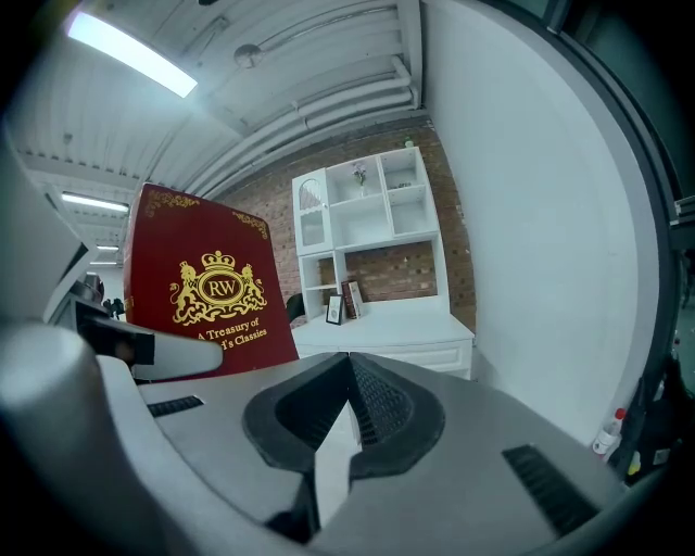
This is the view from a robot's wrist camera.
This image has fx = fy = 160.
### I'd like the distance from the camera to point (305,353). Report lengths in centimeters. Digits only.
83.4

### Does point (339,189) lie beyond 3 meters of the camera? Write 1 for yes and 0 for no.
0

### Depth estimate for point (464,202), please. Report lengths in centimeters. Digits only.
109.0

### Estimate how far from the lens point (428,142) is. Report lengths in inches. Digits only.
47.1

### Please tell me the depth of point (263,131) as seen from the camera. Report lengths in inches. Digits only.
49.3

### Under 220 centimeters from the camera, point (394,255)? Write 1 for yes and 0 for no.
1

